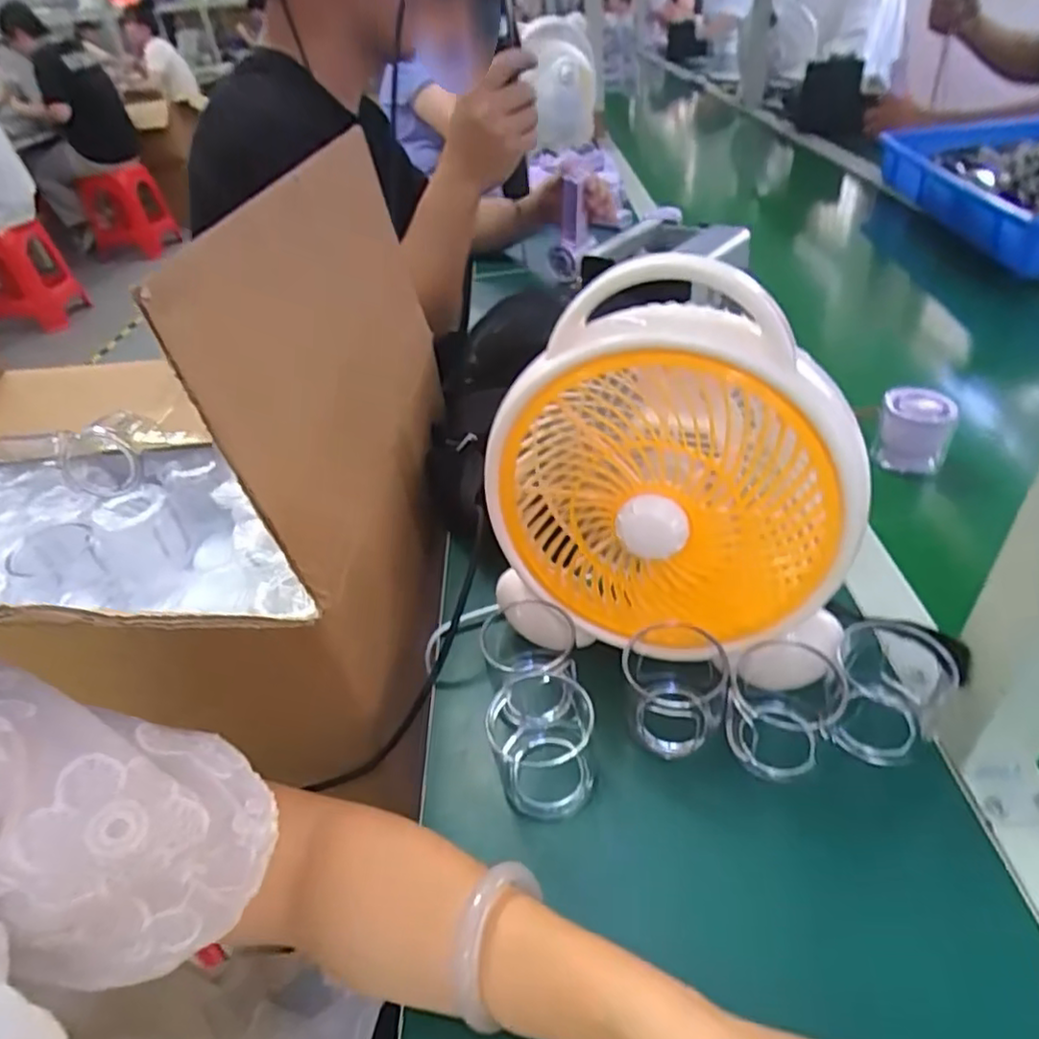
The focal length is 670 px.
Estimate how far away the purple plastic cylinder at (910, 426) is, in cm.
58.8
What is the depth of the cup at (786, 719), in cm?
38.4
